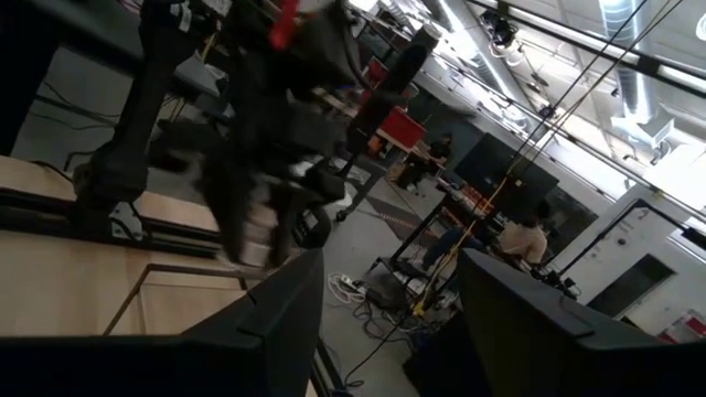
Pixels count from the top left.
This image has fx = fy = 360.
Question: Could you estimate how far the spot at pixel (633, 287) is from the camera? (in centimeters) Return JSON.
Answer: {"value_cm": 419.6}

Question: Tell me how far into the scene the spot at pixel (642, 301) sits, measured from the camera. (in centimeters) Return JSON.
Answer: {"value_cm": 416.2}

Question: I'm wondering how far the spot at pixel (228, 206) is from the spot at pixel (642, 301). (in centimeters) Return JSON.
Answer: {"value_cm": 532.2}

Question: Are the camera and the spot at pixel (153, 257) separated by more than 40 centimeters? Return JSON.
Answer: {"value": true}

